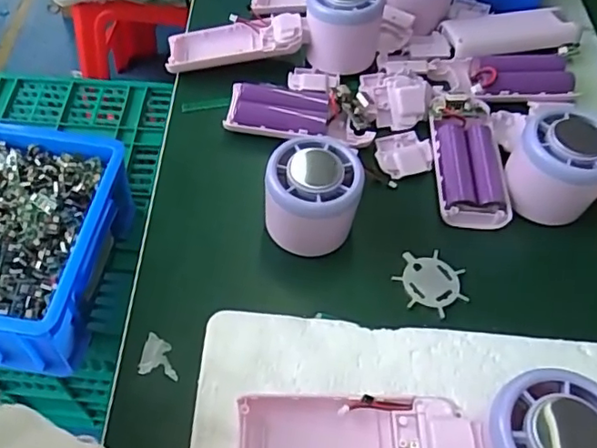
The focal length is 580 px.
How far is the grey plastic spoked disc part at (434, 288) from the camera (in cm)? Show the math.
Opposite edges: (390, 279), (459, 279)
Actual size ~ 4.1 cm
Size in pixels = 459 - 390 = 69 px
Depth = focal length * actual size / size in pixels = 580 * 4.1 / 69 = 34.5 cm
